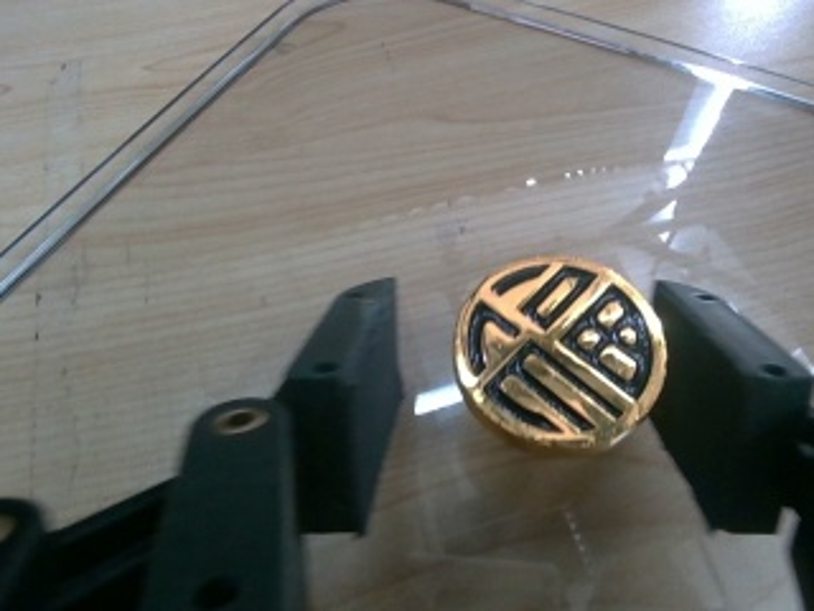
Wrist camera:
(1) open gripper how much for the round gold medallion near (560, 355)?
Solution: 2.8 centimeters.
